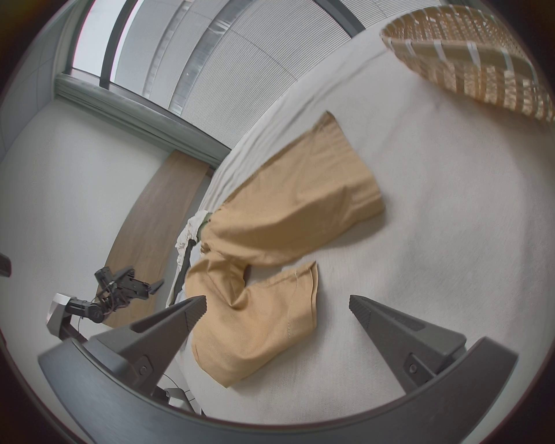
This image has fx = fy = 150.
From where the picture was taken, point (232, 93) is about 35.6 in away.
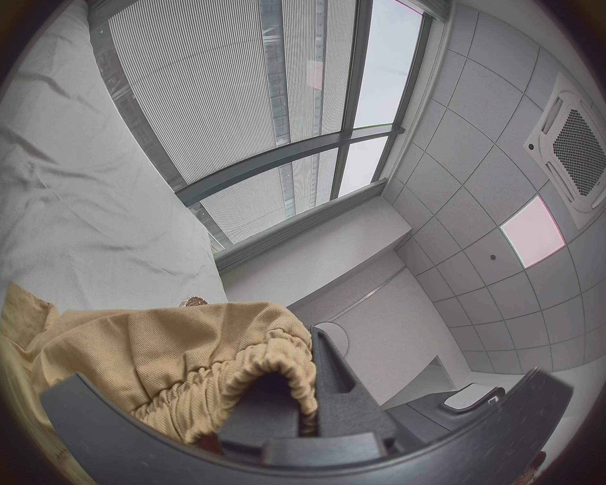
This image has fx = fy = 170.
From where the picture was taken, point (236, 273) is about 79.6 in away.
